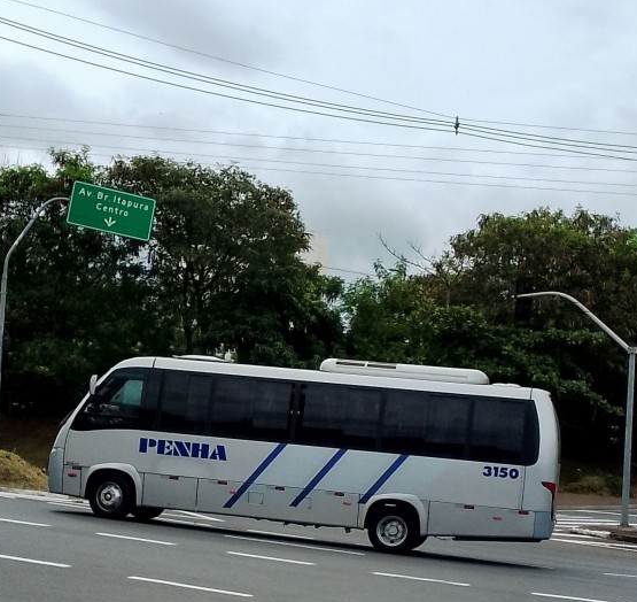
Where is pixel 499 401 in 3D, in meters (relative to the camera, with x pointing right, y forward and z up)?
(3.10, 21.23, -1.72)

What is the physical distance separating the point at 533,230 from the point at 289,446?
37068 millimetres

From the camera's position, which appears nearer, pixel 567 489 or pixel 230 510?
pixel 230 510

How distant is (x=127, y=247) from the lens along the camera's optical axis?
184 feet

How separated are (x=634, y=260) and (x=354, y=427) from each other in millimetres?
40354

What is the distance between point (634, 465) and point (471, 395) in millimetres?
46019

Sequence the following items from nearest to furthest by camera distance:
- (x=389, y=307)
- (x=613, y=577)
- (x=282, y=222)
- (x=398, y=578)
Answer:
(x=398, y=578), (x=613, y=577), (x=282, y=222), (x=389, y=307)

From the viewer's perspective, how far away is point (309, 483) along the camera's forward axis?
2134 cm

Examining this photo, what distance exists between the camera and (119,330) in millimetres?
53834

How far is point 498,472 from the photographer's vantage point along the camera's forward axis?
20787 millimetres

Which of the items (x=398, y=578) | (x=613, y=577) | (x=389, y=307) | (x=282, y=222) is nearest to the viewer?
(x=398, y=578)

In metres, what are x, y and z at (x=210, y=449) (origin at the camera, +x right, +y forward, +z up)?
(-1.91, 21.98, -2.63)

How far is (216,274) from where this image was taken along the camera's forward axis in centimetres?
5508

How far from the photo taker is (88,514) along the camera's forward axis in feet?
76.7

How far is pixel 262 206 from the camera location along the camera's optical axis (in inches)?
2143

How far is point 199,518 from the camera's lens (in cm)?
2759

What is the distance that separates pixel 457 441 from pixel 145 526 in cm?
560

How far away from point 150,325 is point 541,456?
3616 cm

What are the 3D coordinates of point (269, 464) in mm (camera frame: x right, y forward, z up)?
(-859, 21612, -2845)

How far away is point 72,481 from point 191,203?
103ft

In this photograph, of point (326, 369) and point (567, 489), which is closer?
point (326, 369)

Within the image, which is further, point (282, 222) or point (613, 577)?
point (282, 222)

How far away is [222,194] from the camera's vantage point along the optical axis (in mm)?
54197
